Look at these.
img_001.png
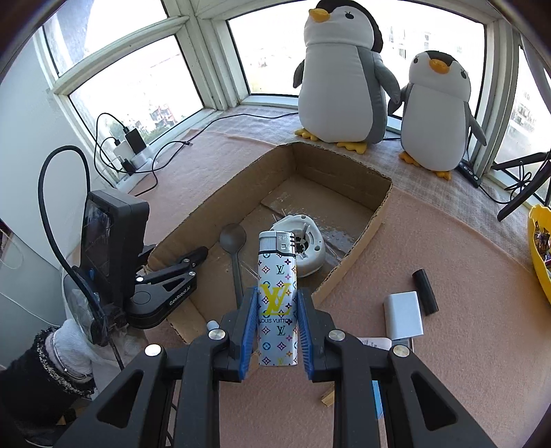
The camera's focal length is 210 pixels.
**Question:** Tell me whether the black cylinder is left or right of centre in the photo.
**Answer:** right

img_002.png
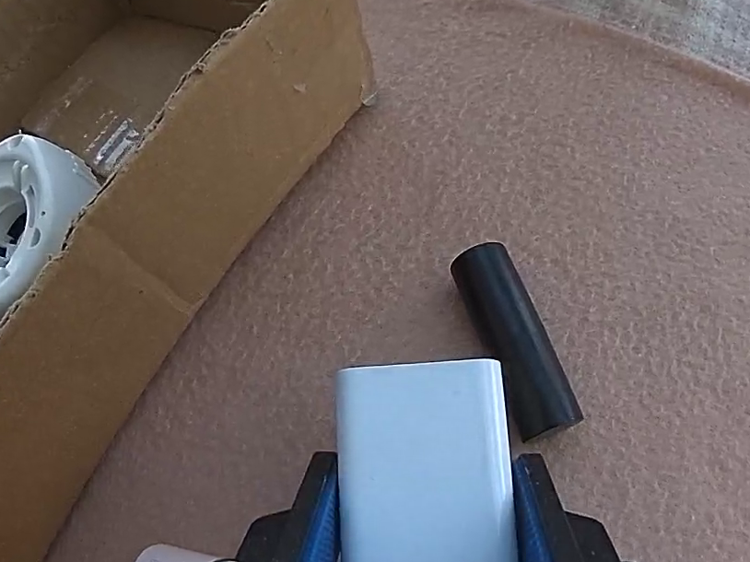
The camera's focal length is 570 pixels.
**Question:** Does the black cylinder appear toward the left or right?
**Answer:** right

